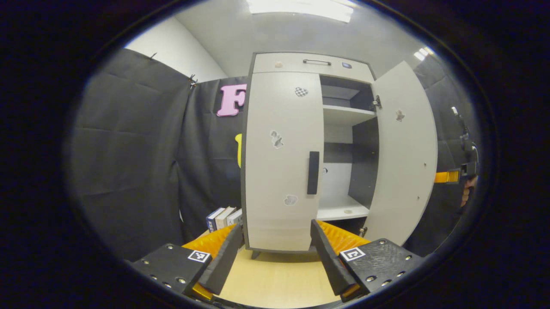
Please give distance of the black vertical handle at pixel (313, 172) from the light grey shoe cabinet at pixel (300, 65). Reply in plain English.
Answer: The distance is about 48.0cm.
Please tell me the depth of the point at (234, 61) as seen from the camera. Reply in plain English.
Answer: It's 189.0cm away.
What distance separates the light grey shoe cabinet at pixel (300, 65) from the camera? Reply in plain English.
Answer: Approximately 43.5cm.
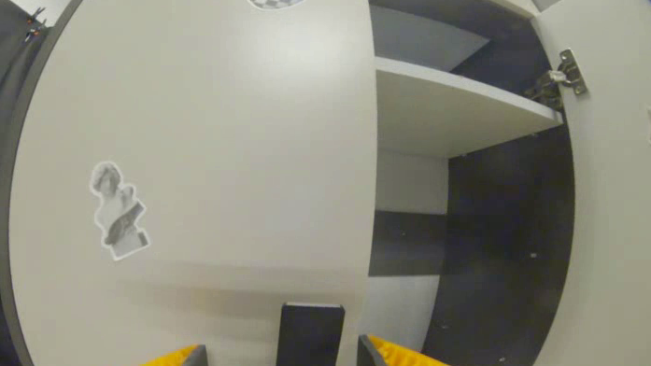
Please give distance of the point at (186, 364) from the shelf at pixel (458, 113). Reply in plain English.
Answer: The distance is about 35.4cm.
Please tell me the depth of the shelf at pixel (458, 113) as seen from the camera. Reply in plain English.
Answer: It's 31.2cm away.
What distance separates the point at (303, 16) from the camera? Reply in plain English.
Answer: Approximately 18.2cm.
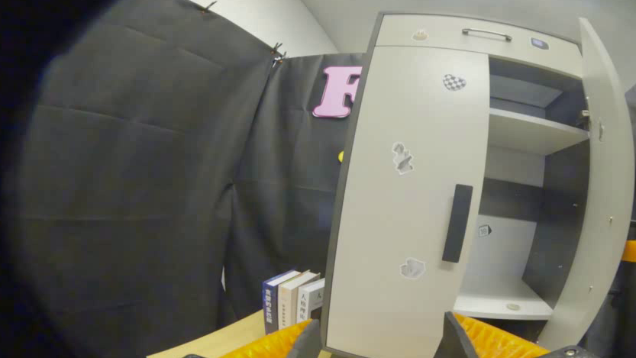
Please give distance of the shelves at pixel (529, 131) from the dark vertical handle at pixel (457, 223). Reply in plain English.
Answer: The distance is about 34.0cm.
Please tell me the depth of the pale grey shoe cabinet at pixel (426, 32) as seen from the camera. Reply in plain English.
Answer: It's 44.7cm away.
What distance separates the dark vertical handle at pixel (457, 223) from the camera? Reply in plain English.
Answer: Approximately 34.4cm.
